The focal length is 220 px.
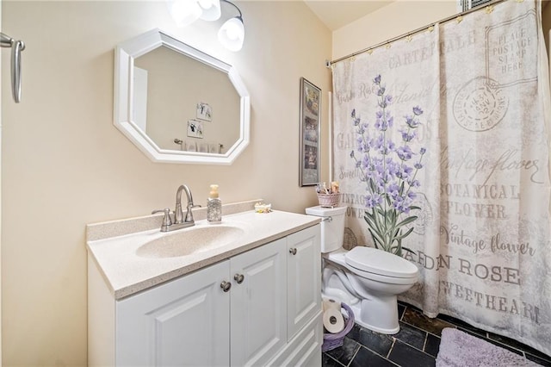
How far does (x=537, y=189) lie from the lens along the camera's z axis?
1.29m

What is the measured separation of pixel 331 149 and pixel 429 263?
1.25 meters

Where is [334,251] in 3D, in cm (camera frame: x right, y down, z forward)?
(49, 56, 179)

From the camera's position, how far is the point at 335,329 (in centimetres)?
139

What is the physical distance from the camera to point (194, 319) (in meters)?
0.65

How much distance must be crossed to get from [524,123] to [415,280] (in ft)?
3.87

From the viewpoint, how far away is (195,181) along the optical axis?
45.8 inches

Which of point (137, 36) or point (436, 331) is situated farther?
point (436, 331)

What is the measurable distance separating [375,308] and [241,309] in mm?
1181

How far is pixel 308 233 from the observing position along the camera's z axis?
1.12 m

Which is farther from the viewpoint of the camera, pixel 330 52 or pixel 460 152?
pixel 330 52

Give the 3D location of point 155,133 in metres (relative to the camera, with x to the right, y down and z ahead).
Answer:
(-0.56, -0.23, 1.02)

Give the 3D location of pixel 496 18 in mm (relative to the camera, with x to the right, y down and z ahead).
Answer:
(1444, -1078, 1414)

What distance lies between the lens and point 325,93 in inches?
86.3

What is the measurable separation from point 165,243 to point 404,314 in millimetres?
1796

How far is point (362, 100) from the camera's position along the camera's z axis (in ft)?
6.50

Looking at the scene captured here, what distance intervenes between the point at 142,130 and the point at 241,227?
626mm

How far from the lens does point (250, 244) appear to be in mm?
806

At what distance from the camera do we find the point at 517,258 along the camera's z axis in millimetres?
1364

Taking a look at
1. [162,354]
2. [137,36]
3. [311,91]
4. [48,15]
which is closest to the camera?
[162,354]

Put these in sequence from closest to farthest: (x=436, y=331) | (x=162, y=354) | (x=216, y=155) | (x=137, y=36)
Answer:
1. (x=162, y=354)
2. (x=137, y=36)
3. (x=216, y=155)
4. (x=436, y=331)

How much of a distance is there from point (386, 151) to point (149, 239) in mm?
1822

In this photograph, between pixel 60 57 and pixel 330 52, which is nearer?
pixel 60 57
